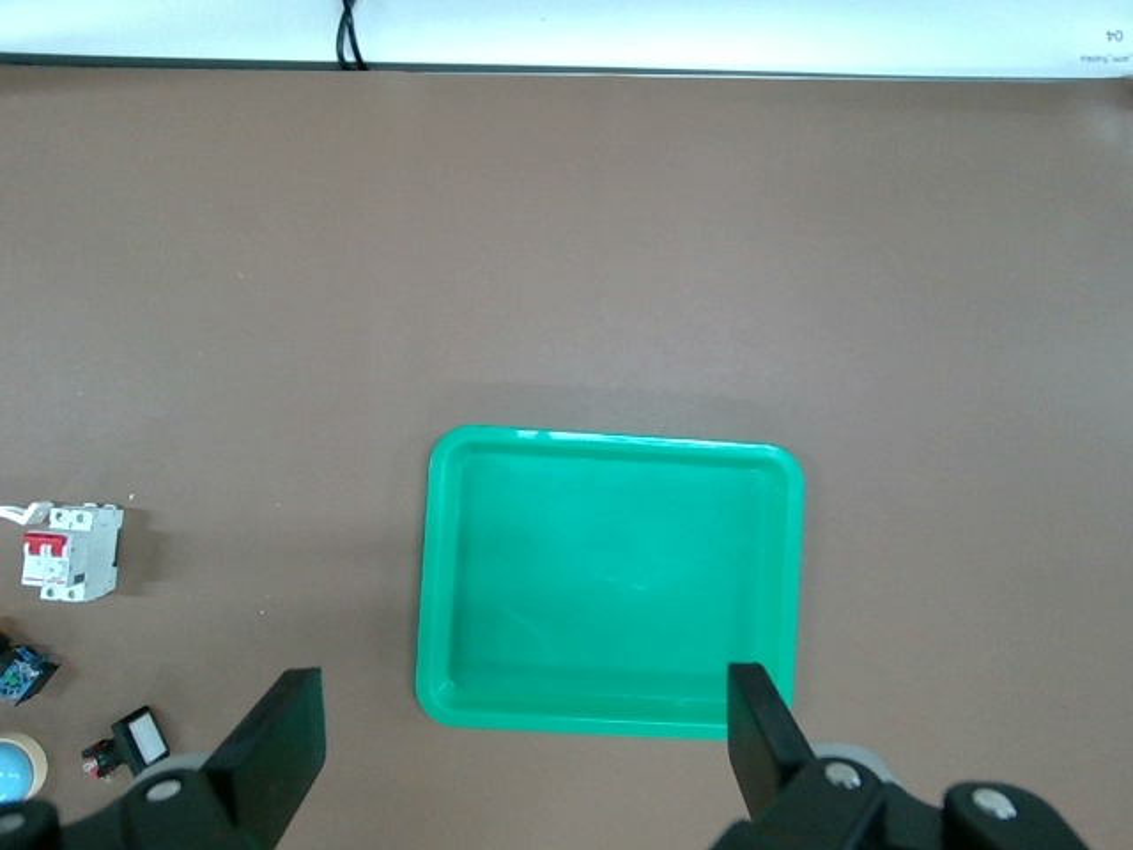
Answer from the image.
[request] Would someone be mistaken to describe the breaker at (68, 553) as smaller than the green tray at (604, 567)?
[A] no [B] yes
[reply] [A]
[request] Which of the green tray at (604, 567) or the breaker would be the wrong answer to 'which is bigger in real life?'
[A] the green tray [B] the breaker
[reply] [B]
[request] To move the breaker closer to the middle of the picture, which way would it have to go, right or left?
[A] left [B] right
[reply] [B]
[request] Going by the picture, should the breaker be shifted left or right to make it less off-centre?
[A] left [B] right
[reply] [B]
